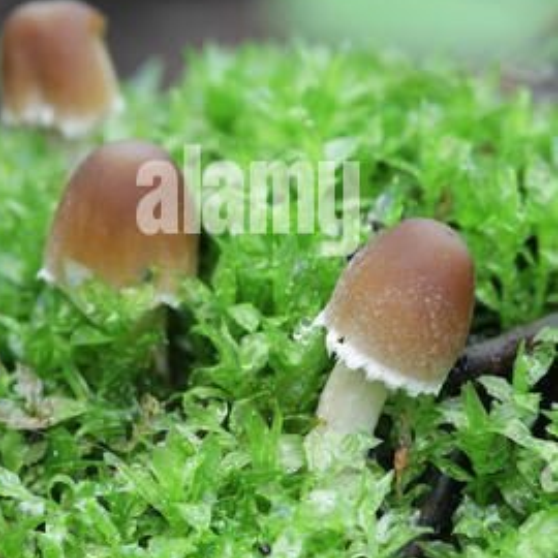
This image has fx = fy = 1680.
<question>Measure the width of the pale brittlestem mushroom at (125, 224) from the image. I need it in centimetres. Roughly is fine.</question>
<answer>2 centimetres</answer>
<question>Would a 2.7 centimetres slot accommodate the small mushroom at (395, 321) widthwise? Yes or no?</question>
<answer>yes</answer>
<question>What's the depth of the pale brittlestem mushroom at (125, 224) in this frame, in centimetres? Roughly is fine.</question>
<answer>20 centimetres</answer>
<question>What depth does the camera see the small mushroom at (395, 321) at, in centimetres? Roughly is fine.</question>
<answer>18 centimetres</answer>
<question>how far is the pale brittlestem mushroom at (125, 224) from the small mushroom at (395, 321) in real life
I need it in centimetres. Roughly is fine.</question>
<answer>4 centimetres</answer>
